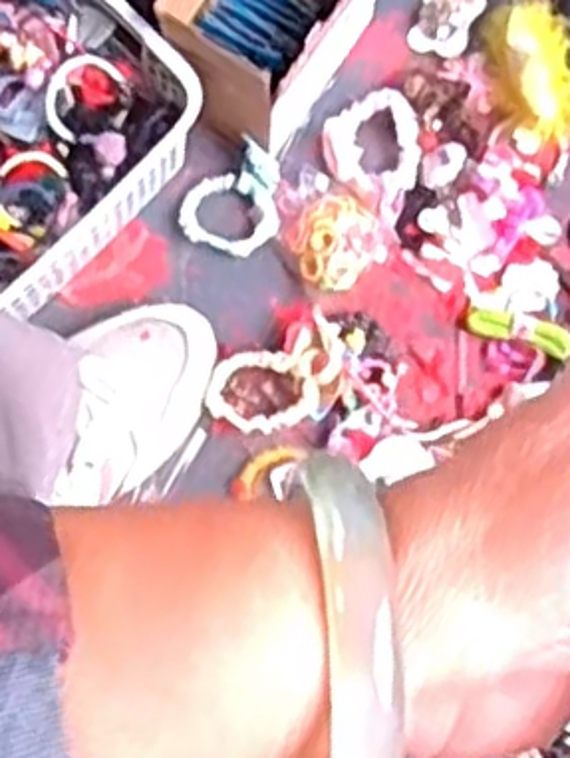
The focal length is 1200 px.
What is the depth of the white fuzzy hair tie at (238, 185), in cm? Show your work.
Edges: (185, 238), (275, 160)
True size ~ 7.8 cm
Size in pixels = sqrt((275 - 185)**2 + (238 - 160)**2) = 119 px
Distance from the camera = focal length * true size / size in pixels = 1200 * 7.8 / 119 = 78.7 cm
